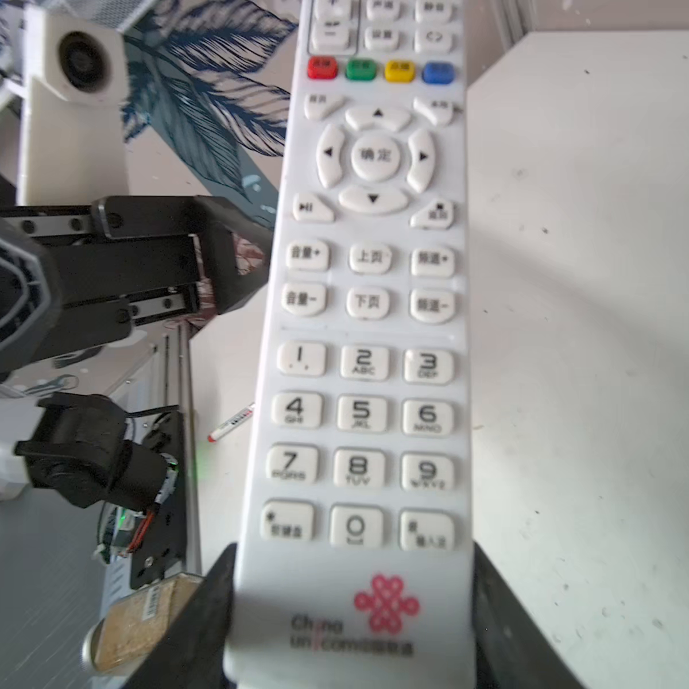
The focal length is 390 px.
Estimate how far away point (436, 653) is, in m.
0.071
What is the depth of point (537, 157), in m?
0.427
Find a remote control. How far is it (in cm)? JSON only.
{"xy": [351, 611], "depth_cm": 7.2}
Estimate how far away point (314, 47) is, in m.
0.108
